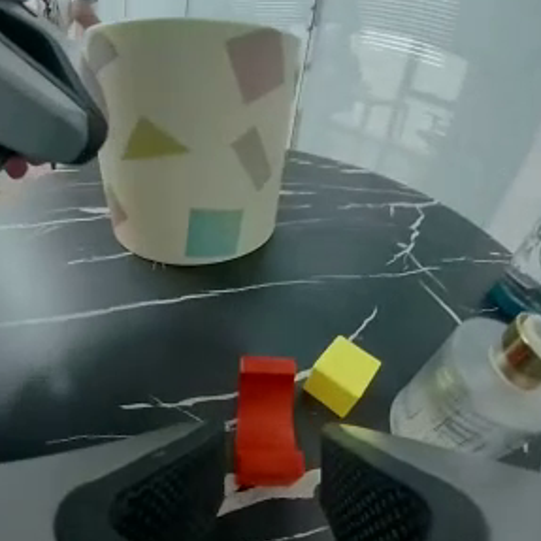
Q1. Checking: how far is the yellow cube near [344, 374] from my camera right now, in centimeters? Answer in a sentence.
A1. Measured from the camera, the yellow cube near [344, 374] is 15.4 centimeters away.

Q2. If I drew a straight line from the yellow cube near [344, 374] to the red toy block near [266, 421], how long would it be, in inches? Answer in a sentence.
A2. Between the yellow cube near [344, 374] and the red toy block near [266, 421], the distance is 2.0 inches.

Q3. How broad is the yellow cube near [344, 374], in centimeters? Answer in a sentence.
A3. The yellow cube near [344, 374] has a width of 3.1 centimeters.

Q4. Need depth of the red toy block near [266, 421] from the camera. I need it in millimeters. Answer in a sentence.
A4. The red toy block near [266, 421] lies at roughly 142 millimeters from the camera.

